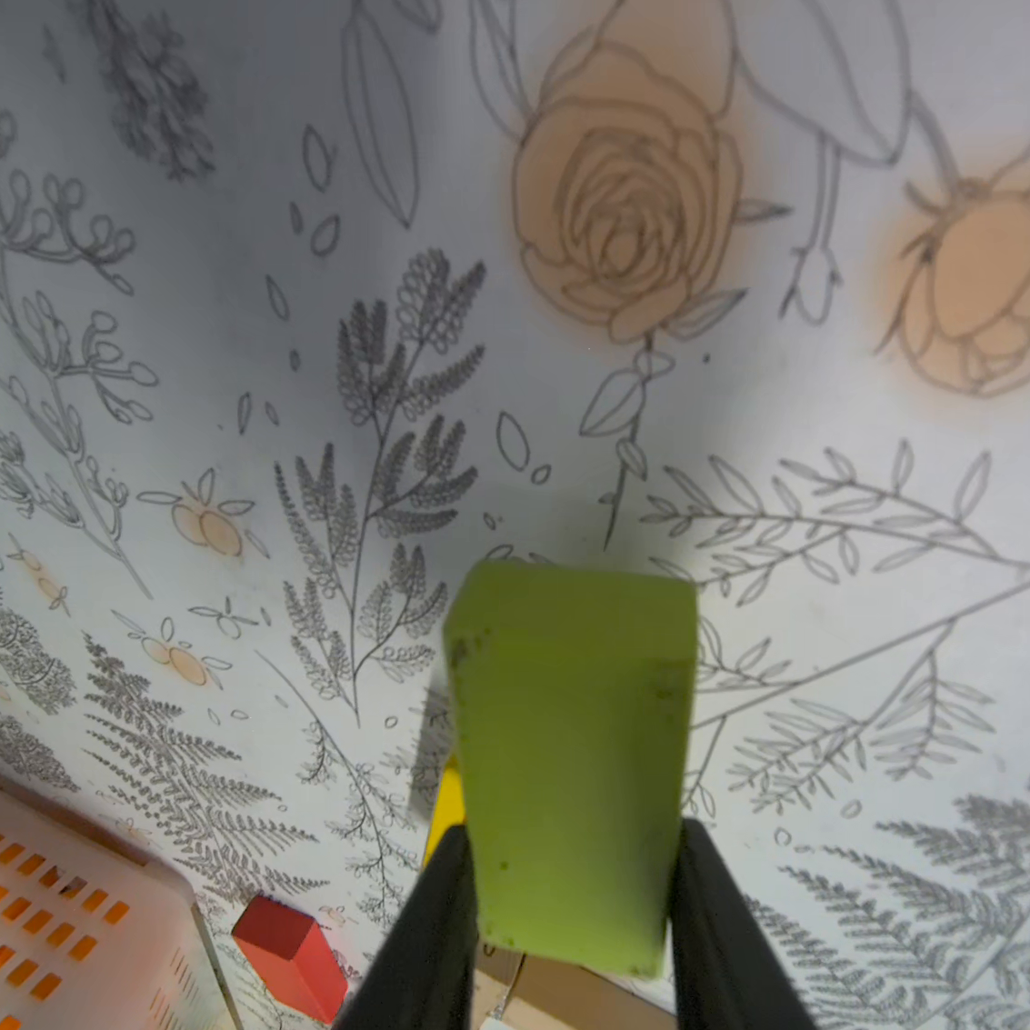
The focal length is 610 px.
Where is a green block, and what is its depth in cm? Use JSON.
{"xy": [608, 752], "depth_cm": 7.2}
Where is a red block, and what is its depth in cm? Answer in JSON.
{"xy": [275, 934], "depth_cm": 24.1}
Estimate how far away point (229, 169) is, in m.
0.088
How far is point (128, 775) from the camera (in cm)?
23.1
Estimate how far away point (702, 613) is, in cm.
10.2
